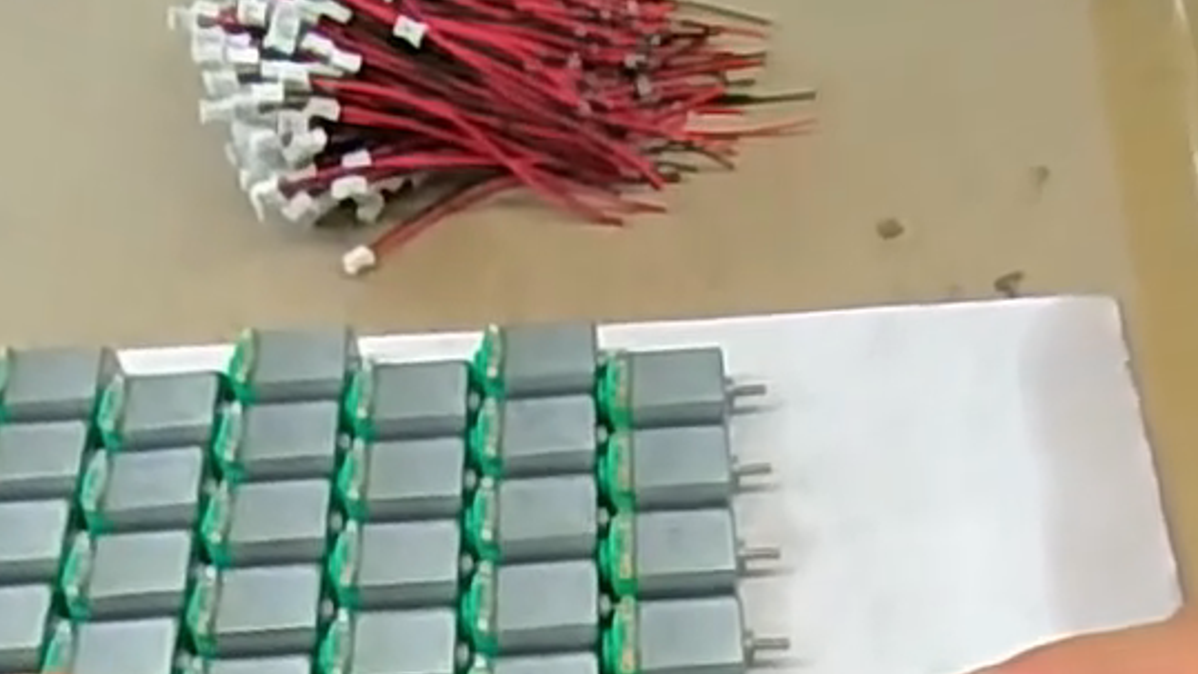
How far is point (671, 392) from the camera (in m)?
0.312
